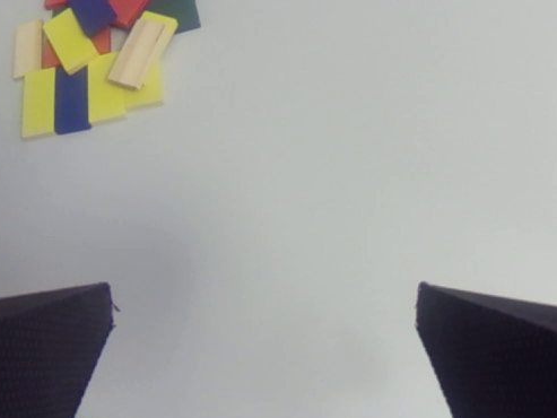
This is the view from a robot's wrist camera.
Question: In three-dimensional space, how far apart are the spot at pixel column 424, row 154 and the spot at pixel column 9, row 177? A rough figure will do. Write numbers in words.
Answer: Twenty-two centimetres.

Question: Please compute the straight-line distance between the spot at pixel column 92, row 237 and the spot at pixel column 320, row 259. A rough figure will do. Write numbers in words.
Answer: Eleven centimetres.

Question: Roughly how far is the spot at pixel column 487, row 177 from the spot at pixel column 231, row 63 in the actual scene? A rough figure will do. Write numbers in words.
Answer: Fifteen centimetres.

